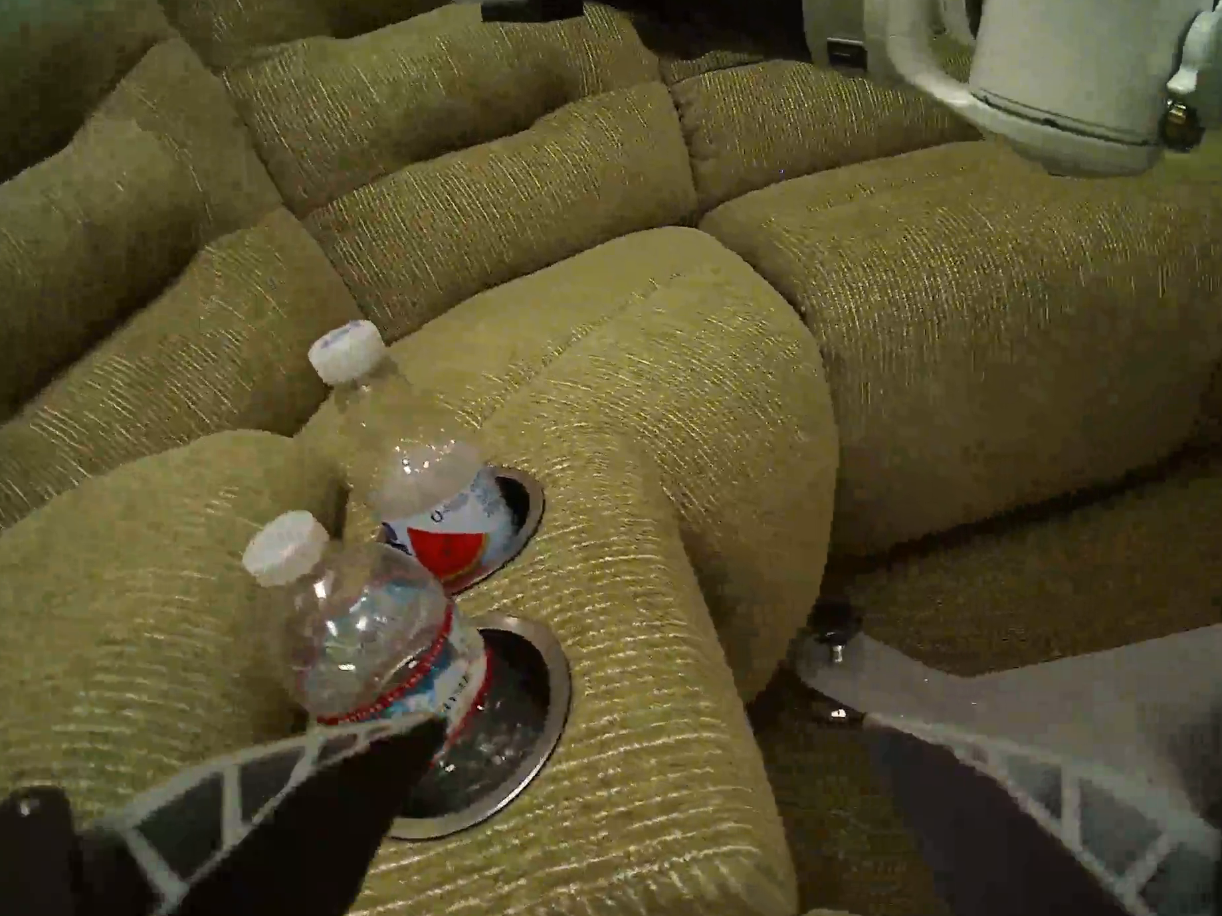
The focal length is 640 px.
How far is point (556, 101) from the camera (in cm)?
90.8
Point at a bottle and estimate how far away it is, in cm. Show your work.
Location: (418, 467)
Endpoints: (327, 334), (478, 564)
Size in the image = √((478 − 327)² + (564 − 334)²) = 275 px
Actual size ≈ 13.5 cm
Distance from the camera = focal length × actual size / size in the image = 640 × 13.5 / 275 = 31.4 cm
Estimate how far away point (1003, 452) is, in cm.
79.7
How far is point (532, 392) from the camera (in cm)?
58.6
